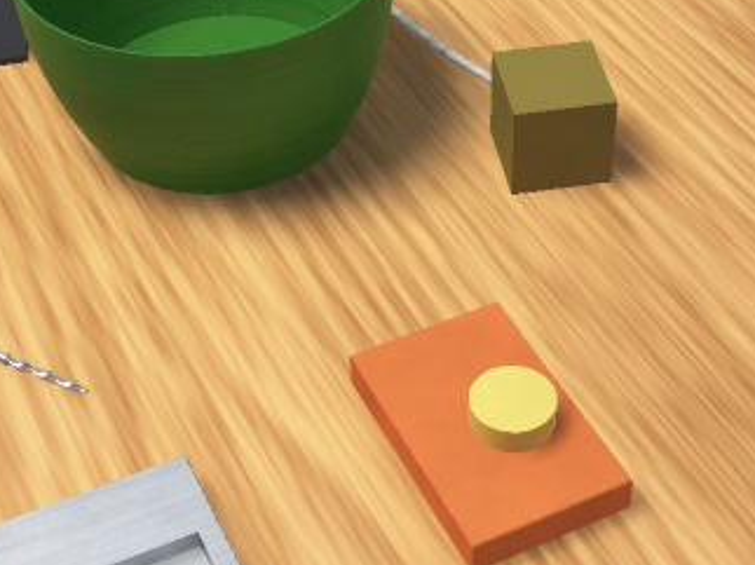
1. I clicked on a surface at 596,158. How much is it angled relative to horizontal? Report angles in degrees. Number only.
90
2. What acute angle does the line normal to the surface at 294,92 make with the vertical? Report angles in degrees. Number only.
82
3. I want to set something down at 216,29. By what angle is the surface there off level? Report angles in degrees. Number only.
1
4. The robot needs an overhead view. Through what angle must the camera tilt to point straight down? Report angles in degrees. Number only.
46
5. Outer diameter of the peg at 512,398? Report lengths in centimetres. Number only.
2.5
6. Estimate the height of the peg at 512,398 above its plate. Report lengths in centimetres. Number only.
0.9
